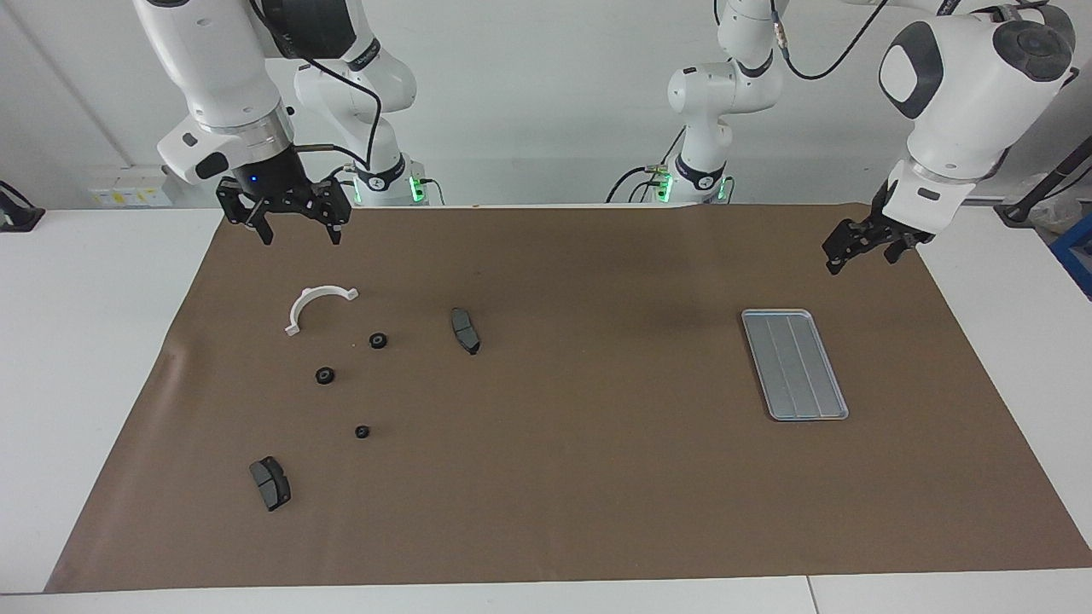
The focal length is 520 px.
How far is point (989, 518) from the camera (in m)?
0.849
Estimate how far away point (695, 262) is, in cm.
115.3
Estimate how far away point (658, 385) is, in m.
0.972
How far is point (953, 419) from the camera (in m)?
0.947
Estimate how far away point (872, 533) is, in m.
0.830
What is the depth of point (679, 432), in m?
0.920
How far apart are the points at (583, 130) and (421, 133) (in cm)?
56.1
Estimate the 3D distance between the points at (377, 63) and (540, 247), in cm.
50.1
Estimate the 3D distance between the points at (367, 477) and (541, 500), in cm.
28.9
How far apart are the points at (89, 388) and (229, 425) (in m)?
0.281
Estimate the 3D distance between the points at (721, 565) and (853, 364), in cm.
48.3
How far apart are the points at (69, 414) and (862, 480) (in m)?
1.371
